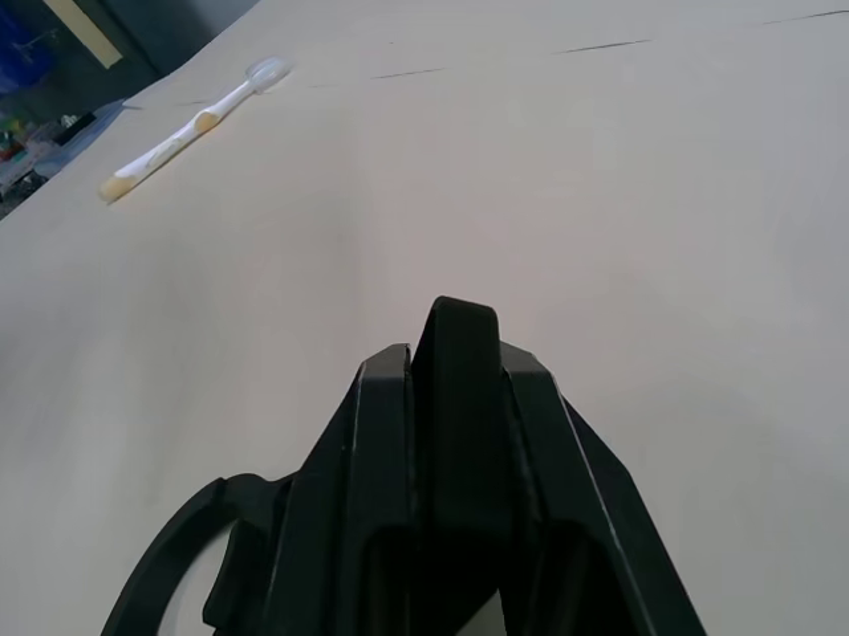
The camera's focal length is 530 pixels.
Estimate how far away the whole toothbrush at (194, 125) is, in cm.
45.5
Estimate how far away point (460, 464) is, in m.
0.061
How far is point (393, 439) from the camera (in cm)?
6.4
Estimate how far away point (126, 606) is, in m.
0.129
